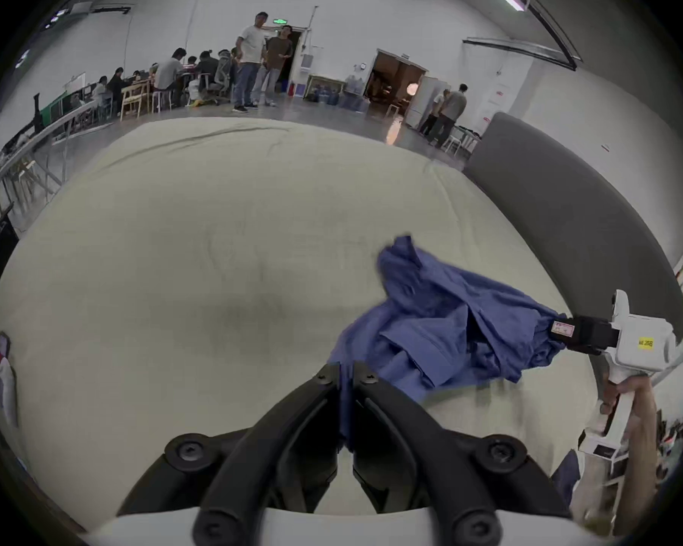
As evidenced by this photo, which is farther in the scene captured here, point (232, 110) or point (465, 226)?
point (232, 110)

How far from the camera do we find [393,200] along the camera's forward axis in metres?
0.568

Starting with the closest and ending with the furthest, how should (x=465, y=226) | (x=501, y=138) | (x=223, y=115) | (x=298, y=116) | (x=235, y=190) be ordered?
(x=235, y=190) < (x=465, y=226) < (x=501, y=138) < (x=223, y=115) < (x=298, y=116)

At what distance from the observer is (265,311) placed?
0.274 metres

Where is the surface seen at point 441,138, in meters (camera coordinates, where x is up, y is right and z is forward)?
(3.487, 2.588, 4.512)

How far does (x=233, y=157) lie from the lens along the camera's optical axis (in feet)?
1.685

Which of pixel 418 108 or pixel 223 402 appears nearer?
pixel 223 402

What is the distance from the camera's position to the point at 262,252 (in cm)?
33.4

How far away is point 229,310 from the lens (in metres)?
0.259

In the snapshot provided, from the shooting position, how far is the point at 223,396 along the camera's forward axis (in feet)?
0.632

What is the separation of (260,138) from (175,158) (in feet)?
1.020

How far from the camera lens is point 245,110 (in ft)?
8.937

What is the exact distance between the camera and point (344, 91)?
430.6 cm

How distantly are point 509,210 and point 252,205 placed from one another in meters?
1.130

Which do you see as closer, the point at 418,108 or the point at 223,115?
the point at 223,115

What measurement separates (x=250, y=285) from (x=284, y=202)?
8.67 inches

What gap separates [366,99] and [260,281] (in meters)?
6.242

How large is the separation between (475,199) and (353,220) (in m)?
0.745

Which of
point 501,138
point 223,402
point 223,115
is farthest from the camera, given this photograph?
point 223,115

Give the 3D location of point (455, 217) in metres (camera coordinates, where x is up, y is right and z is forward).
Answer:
(0.182, 0.371, 0.627)

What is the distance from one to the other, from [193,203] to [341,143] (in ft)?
2.189

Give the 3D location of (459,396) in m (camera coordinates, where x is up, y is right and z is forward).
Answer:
(-0.185, 0.176, 0.258)

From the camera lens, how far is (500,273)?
0.504 m
